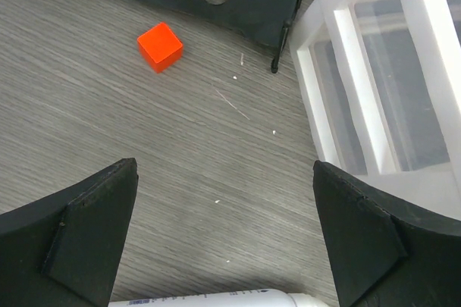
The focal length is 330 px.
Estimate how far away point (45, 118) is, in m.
0.240
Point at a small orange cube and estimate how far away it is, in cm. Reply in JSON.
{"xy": [159, 43], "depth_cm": 24.2}
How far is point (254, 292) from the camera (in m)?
0.228
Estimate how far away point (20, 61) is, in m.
0.243
